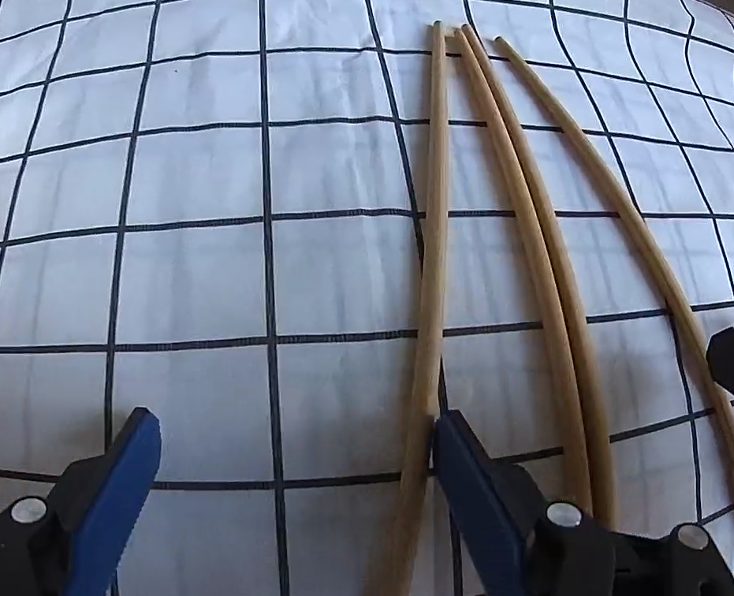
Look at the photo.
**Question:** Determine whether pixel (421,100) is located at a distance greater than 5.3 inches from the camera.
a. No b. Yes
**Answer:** b

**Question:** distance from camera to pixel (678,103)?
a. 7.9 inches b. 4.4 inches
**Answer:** a

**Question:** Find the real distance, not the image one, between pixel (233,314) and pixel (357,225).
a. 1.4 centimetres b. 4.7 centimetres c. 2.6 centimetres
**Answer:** b

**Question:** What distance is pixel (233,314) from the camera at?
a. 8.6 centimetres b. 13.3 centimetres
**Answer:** b

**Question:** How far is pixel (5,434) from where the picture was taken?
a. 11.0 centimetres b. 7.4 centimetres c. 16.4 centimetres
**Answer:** a

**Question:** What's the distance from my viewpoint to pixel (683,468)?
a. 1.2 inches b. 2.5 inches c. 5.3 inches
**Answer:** c

